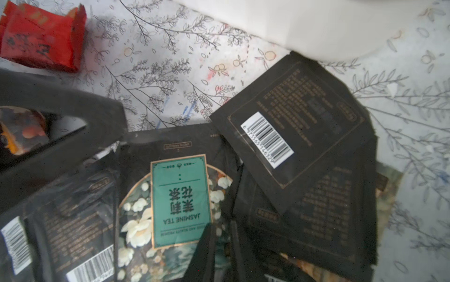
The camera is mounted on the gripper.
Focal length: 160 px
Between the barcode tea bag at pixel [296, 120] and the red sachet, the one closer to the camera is the barcode tea bag.
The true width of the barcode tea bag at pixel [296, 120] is 84 mm.
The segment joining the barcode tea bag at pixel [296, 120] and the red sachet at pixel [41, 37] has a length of 228 mm.
